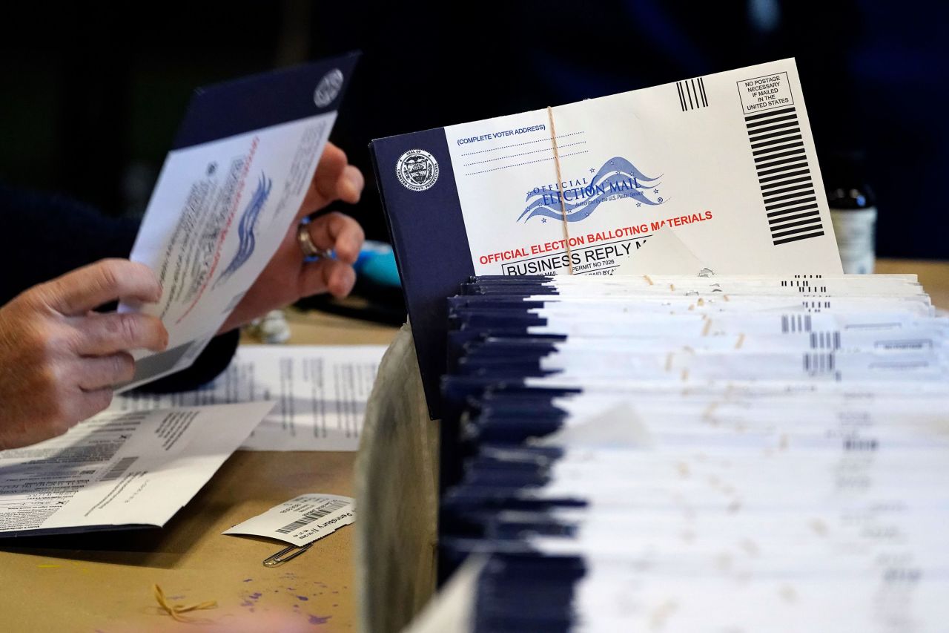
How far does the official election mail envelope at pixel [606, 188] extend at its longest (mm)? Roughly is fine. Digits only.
235
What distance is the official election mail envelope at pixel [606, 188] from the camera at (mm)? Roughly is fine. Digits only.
760
